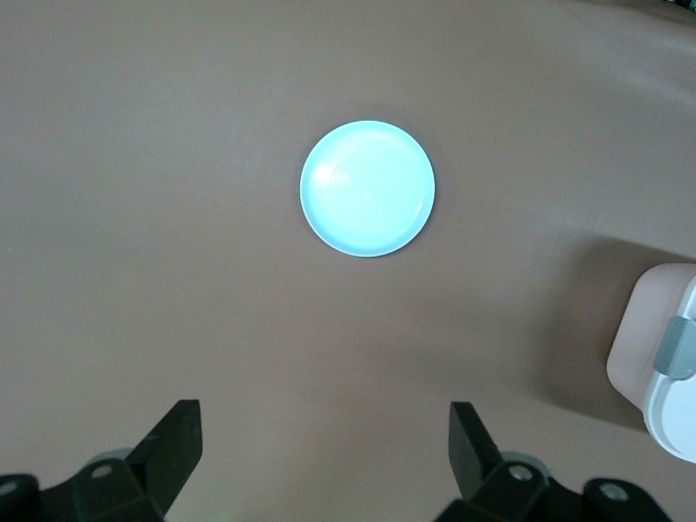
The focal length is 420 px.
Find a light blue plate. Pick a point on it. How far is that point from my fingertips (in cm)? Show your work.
Where the fingertips would meet: pixel (325, 425), depth ≈ 16.4 cm
Light blue plate: pixel (368, 179), depth ≈ 59.2 cm
Ahead = object depth - fingertip depth = 59.2 - 16.4 = 42.8 cm
Right of the fingertips ≈ 3.4 cm
Down from the fingertips ≈ -18.2 cm
Total distance = sqrt(ahead^2 + right^2 + down^2) = sqrt(42.8^2 + 3.4^2 + (-18.2)^2) = 46.6 cm
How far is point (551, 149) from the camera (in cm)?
58.1
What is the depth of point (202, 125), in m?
0.601
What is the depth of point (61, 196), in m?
0.622
